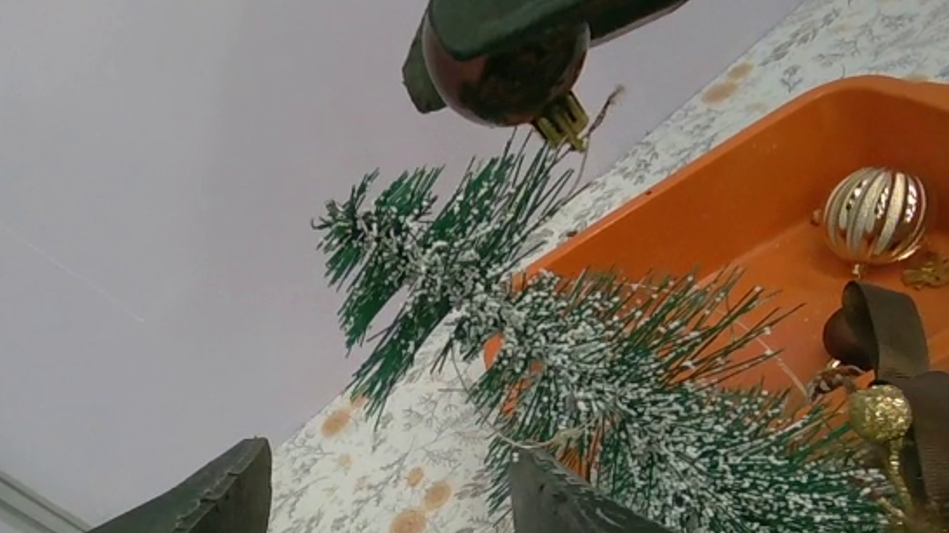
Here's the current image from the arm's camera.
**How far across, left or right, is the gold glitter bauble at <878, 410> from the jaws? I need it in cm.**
11.2 centimeters to the right

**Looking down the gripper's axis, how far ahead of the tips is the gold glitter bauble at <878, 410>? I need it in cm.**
1.1 centimeters

